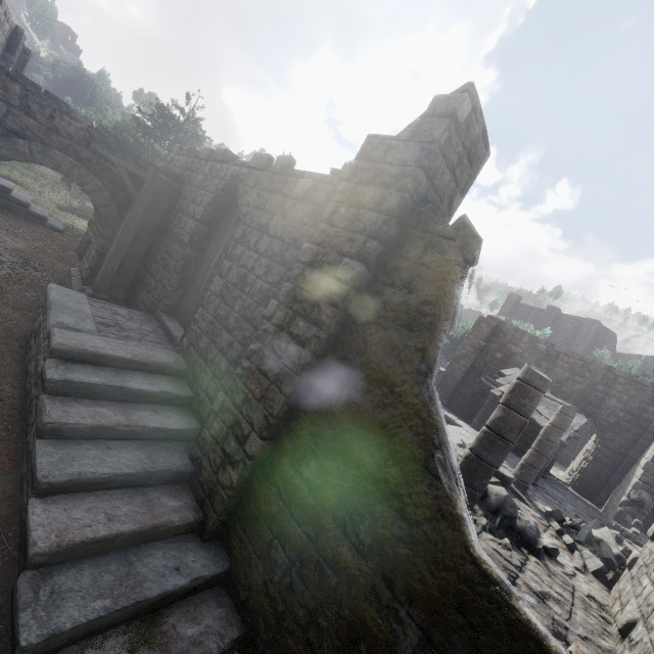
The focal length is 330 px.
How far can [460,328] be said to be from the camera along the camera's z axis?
3588 cm

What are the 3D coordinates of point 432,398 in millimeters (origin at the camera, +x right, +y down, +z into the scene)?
(1372, 921, 4242)

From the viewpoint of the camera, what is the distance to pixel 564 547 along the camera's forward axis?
8.25 meters

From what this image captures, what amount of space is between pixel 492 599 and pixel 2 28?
79.3ft

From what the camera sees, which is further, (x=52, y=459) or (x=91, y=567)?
(x=52, y=459)

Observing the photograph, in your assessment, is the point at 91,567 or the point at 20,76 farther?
the point at 20,76

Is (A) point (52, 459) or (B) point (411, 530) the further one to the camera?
(A) point (52, 459)

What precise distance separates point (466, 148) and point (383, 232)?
1.80 m

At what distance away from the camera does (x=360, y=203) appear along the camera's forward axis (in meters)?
4.77

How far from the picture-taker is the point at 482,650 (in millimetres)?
2758

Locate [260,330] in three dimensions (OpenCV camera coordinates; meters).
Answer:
(-1.10, 0.06, 5.37)

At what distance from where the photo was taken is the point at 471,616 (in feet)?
9.53

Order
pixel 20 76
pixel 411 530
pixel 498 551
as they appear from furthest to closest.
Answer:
pixel 20 76 → pixel 498 551 → pixel 411 530

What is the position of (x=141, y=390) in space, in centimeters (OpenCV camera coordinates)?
(-329, 113, 580)

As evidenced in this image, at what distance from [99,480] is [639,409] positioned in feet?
74.8

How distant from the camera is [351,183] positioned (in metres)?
5.00

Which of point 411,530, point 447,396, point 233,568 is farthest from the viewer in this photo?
point 447,396

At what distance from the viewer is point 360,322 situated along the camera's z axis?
4.51 metres

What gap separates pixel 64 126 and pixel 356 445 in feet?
33.3

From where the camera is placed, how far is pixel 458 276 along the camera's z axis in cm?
396

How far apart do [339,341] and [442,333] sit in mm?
1441

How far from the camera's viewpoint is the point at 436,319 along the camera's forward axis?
3898 mm

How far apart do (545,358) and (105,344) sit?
2220cm
